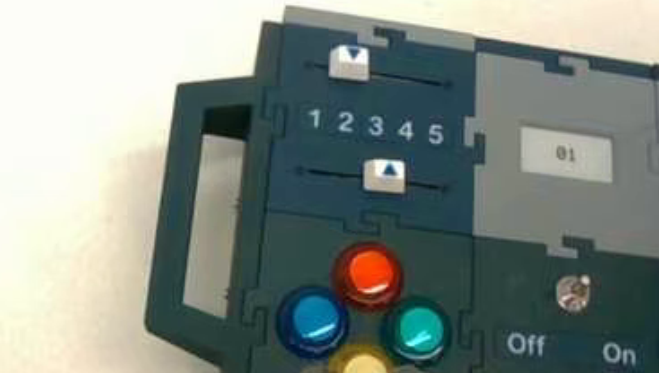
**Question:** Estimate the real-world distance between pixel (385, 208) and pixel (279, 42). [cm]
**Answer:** about 9.7 cm

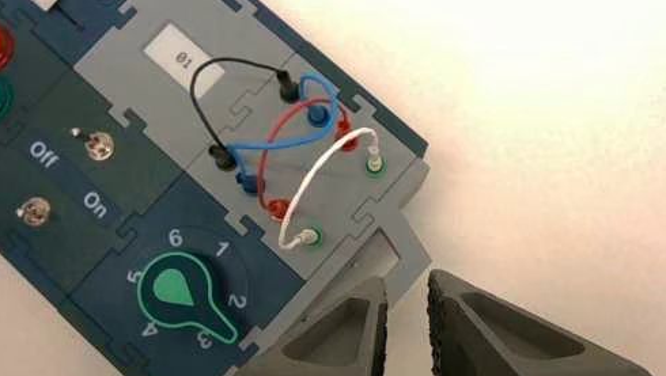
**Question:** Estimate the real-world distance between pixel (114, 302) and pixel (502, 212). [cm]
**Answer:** about 26.3 cm

